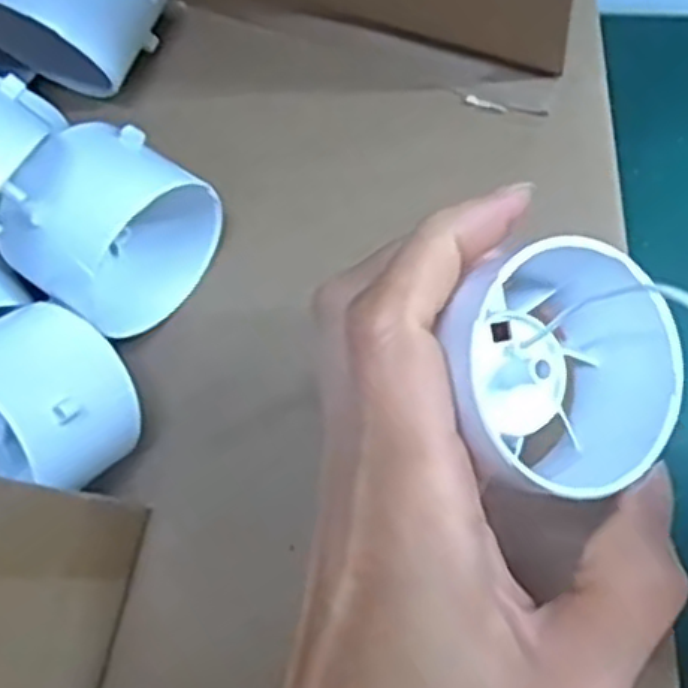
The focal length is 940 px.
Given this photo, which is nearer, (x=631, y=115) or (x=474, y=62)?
(x=474, y=62)

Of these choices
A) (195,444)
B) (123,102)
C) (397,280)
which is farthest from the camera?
(123,102)

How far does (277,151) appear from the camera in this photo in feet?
0.961

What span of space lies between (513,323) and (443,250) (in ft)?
0.119

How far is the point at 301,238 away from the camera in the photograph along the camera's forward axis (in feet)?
0.936

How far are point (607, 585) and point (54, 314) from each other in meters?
0.156

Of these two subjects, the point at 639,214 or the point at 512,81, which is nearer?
the point at 512,81

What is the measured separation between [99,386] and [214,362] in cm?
4.2

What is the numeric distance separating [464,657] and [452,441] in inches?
1.48

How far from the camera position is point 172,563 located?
0.266 metres

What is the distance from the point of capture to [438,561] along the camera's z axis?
0.541 feet

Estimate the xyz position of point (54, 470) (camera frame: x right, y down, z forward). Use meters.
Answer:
(-0.069, 0.030, 0.235)

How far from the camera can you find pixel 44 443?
0.231m

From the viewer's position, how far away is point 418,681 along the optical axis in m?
0.166

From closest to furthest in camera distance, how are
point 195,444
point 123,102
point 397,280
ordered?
point 397,280
point 195,444
point 123,102

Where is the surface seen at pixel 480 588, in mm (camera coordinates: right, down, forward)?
(24, 43, 166)

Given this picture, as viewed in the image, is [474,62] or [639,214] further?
[639,214]

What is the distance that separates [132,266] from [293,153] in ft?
0.199

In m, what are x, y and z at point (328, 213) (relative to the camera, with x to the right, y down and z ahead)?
(-0.005, -0.040, 0.286)

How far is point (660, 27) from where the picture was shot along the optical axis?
328 mm

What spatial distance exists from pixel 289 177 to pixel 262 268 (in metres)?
0.031

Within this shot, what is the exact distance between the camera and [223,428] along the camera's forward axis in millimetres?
276

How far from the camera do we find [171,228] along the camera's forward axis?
281 mm
